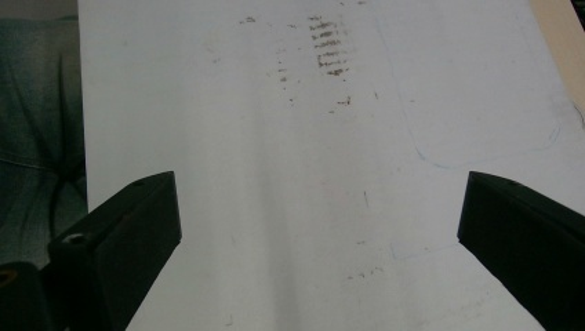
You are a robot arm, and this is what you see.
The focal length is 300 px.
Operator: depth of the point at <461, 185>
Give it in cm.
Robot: 29.5 cm.
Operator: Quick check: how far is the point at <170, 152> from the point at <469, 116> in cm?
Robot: 30.2 cm.
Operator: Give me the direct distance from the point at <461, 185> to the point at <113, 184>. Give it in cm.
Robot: 32.1 cm.
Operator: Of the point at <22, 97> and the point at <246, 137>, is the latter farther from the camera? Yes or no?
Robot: No.
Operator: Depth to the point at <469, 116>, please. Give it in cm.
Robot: 31.4 cm.
